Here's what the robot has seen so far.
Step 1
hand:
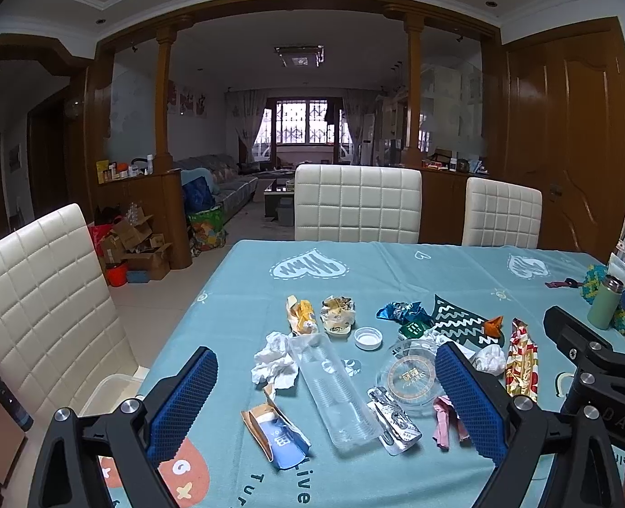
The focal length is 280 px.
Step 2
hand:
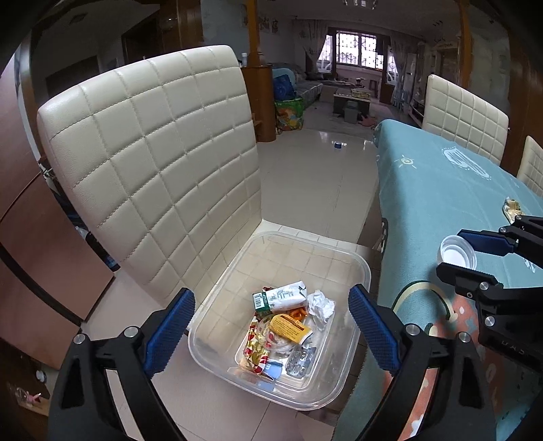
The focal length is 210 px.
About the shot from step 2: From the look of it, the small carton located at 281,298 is 0.38 metres from the camera.
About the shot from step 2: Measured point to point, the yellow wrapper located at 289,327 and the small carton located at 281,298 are 0.06 metres apart.
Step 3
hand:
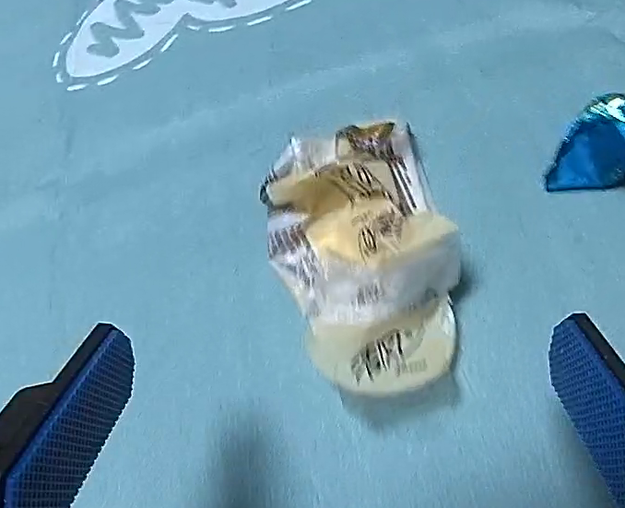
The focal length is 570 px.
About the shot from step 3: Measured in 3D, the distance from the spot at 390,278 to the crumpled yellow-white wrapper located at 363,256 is 0.01 metres.
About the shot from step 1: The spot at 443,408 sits 0.25 metres from the camera.
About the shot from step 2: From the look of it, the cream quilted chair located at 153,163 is 0.26 metres from the camera.
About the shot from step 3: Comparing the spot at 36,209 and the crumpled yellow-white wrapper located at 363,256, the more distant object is the spot at 36,209.
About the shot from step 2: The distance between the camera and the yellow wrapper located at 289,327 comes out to 0.35 metres.
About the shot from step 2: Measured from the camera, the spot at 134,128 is 0.21 metres away.
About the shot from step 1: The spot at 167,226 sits 2.16 metres from the camera.
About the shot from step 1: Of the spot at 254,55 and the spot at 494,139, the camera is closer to the spot at 494,139.
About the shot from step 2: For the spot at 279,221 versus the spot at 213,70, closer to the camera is the spot at 213,70.
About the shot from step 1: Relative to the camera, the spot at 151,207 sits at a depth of 2.09 metres.
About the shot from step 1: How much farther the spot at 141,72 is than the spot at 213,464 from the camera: 1.91 metres.
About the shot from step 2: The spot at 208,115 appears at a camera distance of 0.32 metres.
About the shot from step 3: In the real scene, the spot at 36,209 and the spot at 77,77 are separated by 0.08 metres, point to point.
